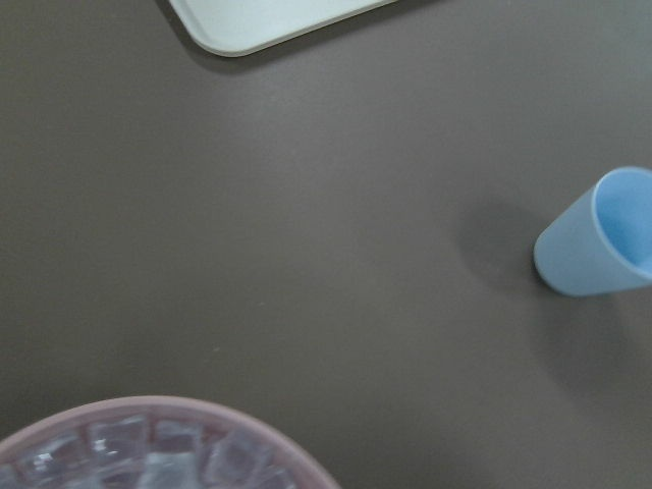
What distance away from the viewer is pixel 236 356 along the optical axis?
30.2 centimetres

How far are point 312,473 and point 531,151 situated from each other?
282 mm

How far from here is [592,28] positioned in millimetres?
409

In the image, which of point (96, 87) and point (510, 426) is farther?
point (96, 87)

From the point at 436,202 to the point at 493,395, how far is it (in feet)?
0.452

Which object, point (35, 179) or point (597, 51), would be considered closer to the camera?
point (35, 179)

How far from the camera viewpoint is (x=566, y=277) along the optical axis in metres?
0.311

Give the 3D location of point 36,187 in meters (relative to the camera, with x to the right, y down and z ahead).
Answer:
(-0.199, -0.041, 0.324)

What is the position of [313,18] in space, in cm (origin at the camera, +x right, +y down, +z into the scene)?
(-1.1, -18.5, 38.3)

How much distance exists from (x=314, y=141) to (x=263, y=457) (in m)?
0.220

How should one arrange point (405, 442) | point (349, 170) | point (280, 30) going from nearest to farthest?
point (405, 442) < point (349, 170) < point (280, 30)

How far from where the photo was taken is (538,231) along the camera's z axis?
0.345 metres

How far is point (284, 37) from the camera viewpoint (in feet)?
1.235

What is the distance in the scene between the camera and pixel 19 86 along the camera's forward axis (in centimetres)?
34.6

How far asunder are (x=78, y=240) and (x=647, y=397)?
1.292 ft

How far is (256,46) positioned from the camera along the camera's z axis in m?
0.370

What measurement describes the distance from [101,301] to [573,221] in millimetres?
303

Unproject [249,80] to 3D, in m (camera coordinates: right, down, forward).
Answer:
(-0.059, -0.128, 0.364)

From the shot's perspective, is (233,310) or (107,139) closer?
(233,310)

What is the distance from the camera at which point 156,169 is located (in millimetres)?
336

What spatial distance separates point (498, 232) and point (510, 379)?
102 millimetres

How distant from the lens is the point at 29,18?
1.196 ft

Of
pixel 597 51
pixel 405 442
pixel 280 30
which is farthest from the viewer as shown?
pixel 597 51
